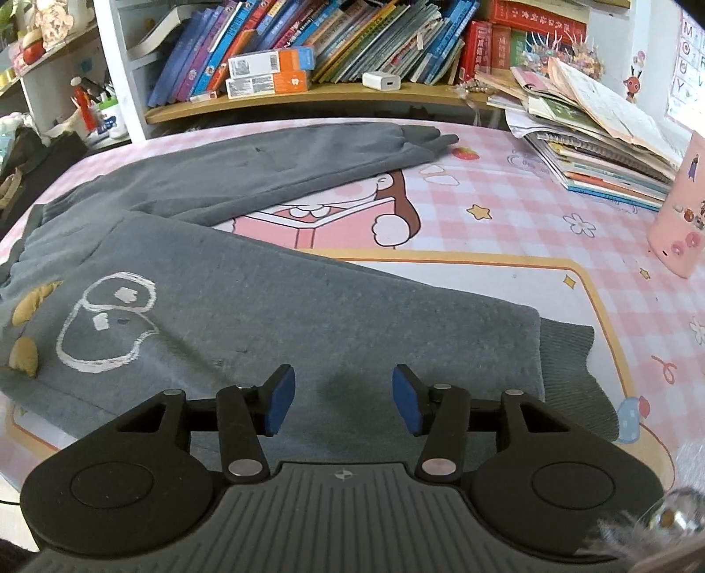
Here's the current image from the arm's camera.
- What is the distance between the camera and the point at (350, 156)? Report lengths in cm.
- 35.9 cm
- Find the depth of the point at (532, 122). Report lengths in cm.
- 33.3 cm
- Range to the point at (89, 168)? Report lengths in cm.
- 48.0 cm
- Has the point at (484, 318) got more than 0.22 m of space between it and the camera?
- No
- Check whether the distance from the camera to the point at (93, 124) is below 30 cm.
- No
